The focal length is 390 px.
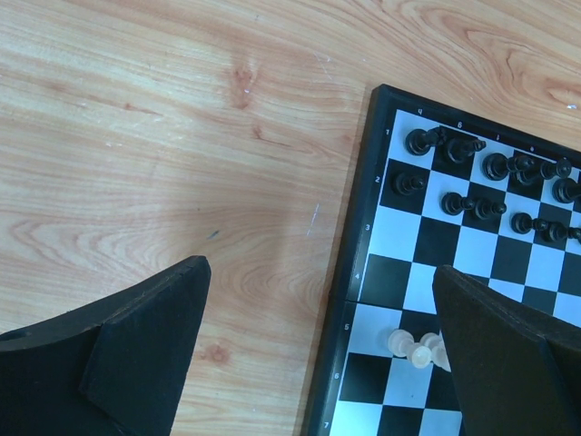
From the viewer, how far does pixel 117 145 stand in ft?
0.769

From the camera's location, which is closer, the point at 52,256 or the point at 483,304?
the point at 483,304

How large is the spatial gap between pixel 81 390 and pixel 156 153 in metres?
0.182

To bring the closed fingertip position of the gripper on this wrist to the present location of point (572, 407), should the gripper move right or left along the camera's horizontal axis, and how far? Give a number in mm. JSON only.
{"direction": "right", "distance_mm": 37}

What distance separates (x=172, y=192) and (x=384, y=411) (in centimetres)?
19.5

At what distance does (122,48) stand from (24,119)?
0.066m

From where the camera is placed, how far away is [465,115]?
10.29 inches

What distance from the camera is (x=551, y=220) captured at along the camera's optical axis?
27.6 centimetres

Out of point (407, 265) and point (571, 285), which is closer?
point (407, 265)

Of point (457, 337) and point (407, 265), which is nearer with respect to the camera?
point (457, 337)

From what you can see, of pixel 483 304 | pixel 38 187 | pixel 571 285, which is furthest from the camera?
pixel 571 285

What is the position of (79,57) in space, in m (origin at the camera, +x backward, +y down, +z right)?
(-0.230, -0.090, -0.119)

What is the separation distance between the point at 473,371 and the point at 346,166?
17.6cm

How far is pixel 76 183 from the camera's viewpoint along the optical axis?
0.756ft

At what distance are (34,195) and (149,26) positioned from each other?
0.382 feet

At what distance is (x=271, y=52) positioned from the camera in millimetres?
252

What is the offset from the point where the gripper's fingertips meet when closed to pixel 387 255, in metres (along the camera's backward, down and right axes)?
(-0.102, 0.004, 0.052)

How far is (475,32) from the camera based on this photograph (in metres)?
0.281

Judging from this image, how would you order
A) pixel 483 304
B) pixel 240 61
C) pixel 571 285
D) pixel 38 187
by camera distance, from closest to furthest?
1. pixel 483 304
2. pixel 38 187
3. pixel 240 61
4. pixel 571 285

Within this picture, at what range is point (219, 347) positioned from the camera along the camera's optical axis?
0.247 meters

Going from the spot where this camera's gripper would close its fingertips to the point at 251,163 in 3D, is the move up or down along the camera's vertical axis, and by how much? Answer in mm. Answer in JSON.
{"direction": "up", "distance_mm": 55}

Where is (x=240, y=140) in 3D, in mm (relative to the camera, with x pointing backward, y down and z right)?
(-248, -48, -31)

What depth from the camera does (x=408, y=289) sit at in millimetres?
254

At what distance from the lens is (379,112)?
25.0 cm

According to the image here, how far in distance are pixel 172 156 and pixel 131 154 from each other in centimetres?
2.3

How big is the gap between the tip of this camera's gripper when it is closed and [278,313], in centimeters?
11.5

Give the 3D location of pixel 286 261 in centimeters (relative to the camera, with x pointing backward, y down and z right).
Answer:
(-25.5, 2.8, -0.2)
